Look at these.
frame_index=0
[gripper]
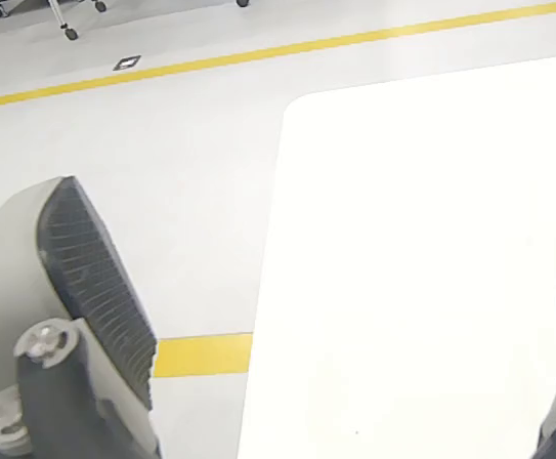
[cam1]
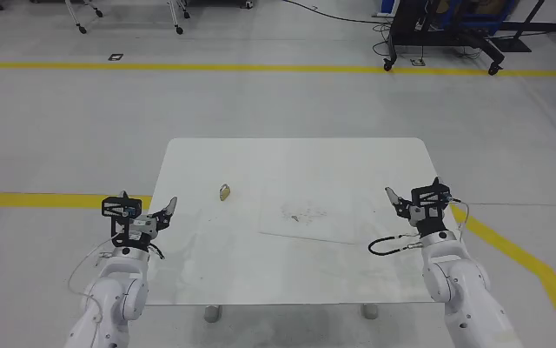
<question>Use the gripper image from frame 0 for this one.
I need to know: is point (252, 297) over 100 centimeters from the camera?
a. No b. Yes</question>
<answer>b. Yes</answer>
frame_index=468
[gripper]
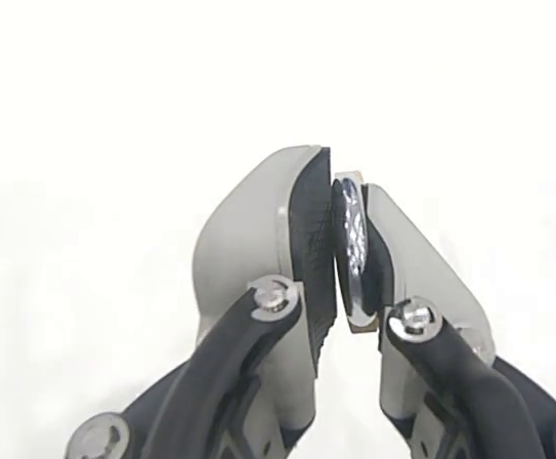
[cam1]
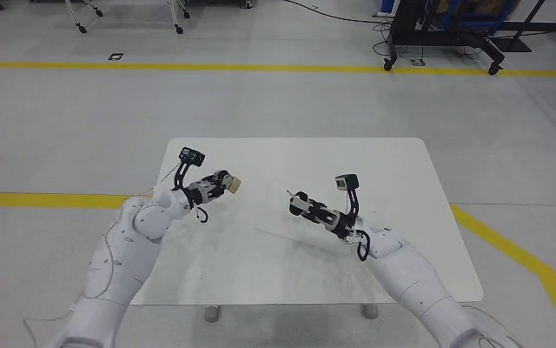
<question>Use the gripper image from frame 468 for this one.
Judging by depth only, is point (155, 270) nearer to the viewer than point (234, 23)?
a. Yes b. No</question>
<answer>a. Yes</answer>
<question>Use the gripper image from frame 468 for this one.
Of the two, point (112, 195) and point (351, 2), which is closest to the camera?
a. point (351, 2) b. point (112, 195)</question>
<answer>b. point (112, 195)</answer>
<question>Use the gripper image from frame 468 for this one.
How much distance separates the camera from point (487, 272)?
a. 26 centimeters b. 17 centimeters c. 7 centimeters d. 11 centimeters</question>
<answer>a. 26 centimeters</answer>
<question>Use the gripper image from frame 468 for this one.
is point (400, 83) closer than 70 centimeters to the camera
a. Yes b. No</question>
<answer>a. Yes</answer>
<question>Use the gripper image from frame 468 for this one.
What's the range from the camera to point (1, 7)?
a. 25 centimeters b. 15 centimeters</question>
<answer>a. 25 centimeters</answer>
